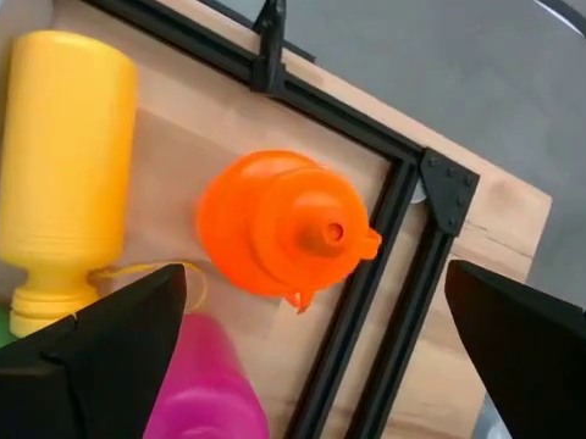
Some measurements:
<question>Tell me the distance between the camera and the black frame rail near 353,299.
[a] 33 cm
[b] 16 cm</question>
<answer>[a]</answer>
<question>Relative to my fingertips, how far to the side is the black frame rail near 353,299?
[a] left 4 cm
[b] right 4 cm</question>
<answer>[b]</answer>
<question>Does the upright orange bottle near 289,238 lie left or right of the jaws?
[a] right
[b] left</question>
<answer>[b]</answer>
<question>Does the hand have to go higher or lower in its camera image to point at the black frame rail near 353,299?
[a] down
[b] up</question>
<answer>[a]</answer>
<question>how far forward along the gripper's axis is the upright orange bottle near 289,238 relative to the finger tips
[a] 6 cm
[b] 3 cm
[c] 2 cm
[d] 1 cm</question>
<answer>[b]</answer>
